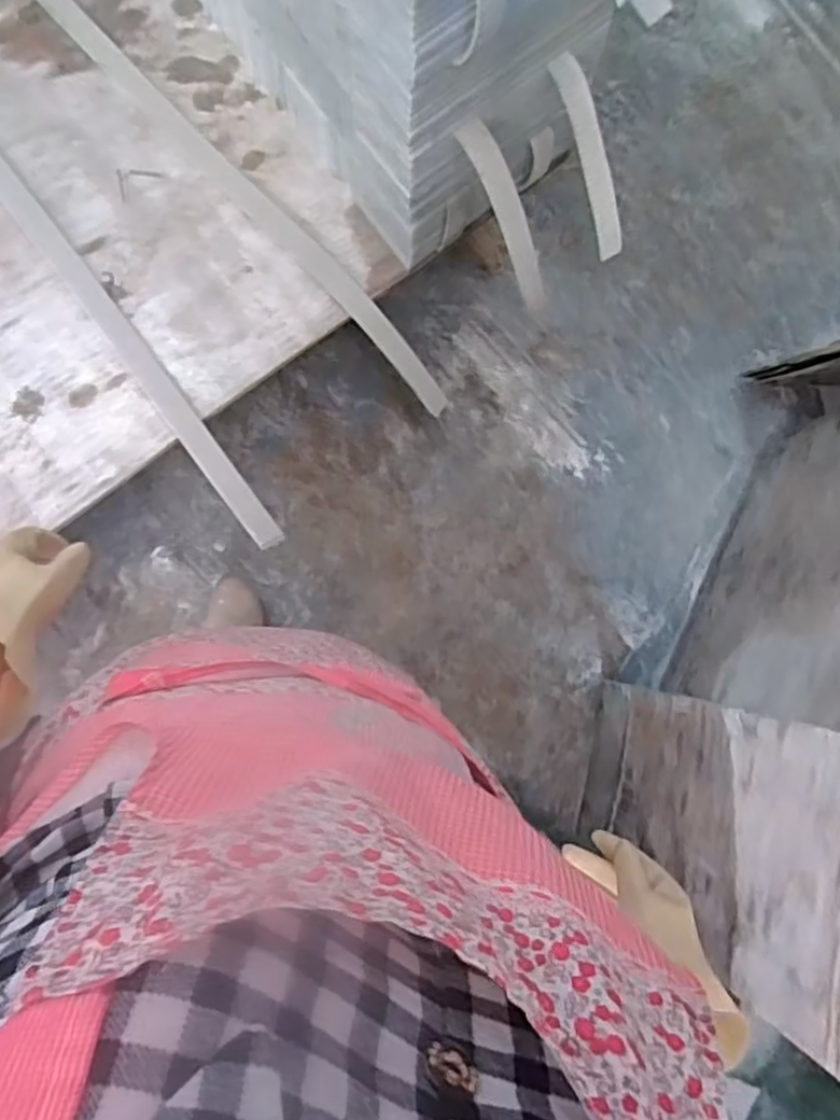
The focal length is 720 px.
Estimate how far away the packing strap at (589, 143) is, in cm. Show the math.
Edges: (563, 54), (617, 254)
Actual size ≈ 25.4 cm
Size in the image = √((617 − 563)² + (254 − 54)²) = 207 px
Depth = focal length × actual size / size in the image = 720 × 25.4 / 207 = 88.3 cm
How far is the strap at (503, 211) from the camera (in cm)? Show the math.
Edges: (468, 121), (544, 302)
Actual size ≈ 23.8 cm
Size in the image = √((544 − 468)² + (302 − 121)²) = 196 px
Depth = focal length × actual size / size in the image = 720 × 23.8 / 196 = 87.4 cm
